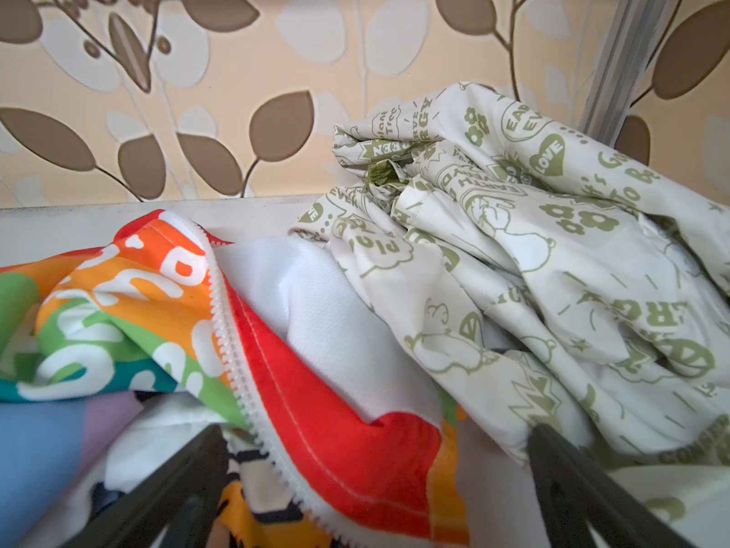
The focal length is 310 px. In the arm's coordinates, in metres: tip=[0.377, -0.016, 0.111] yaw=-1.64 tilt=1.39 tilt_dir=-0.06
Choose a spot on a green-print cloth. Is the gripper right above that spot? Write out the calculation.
Green-print cloth: pixel (503, 223)
Spot straight below the gripper: (374, 474)
Gap right in the picture ≈ 0.068 m
Gap up in the picture ≈ 0.094 m
Picture right, in the arm's axes = (cos(yaw), sin(yaw)) = (cos(-1.64), sin(-1.64)) = (-0.069, -0.998)
Picture up, in the arm's axes = (-sin(yaw), cos(yaw)) = (0.998, -0.069)
Move = gap right * picture right + gap up * picture up = 0.068 * (-0.069, -0.998) + 0.094 * (0.998, -0.069) = (0.089, -0.074) m
Goal = tip + move = (0.377, -0.016) + (0.089, -0.074) = (0.466, -0.090) m
Length of the move = sqrt(0.089^2 + (-0.074)^2) = 0.116 m
Lined up (within 0.02 m)? 0.116 >= 0.02, so no
